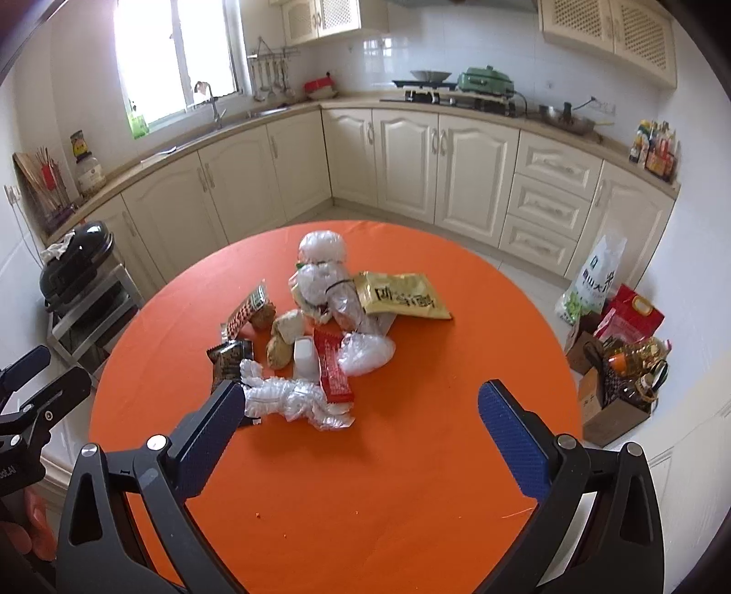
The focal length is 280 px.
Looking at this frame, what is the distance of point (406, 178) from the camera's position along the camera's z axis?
1.557 m

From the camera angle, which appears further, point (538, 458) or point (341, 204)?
point (341, 204)

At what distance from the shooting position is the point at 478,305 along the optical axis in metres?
0.313

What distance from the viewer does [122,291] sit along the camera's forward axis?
616 millimetres

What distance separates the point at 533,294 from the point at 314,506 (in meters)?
1.480

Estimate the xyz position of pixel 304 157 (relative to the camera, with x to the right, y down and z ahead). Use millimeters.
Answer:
(-360, -949, 1681)

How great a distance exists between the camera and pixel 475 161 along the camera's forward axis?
4.002 feet

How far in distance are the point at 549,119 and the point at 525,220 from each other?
23.07 inches

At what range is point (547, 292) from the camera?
1.289m

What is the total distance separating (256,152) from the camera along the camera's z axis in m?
1.392

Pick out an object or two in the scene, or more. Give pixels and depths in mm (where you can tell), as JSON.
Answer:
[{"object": "red wrapper", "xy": [334, 368], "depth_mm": 255}, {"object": "red-and-white sachet", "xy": [245, 311], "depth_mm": 303}, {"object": "dark appliance", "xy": [76, 270]}, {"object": "black wrapper", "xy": [231, 359], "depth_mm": 269}, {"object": "round orange table", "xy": [411, 480], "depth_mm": 188}, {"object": "yellow packet", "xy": [402, 297], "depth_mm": 293}]

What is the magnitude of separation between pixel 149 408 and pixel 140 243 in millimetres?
1262

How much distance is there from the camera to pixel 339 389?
238mm

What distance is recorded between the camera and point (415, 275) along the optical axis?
339 millimetres

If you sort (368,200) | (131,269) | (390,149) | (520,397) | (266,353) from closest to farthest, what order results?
(520,397) → (266,353) → (131,269) → (390,149) → (368,200)

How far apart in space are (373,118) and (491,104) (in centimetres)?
69.1

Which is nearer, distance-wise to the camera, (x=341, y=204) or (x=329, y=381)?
(x=329, y=381)

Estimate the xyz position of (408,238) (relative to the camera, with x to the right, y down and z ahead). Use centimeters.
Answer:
(7.7, -9.6, 42.1)
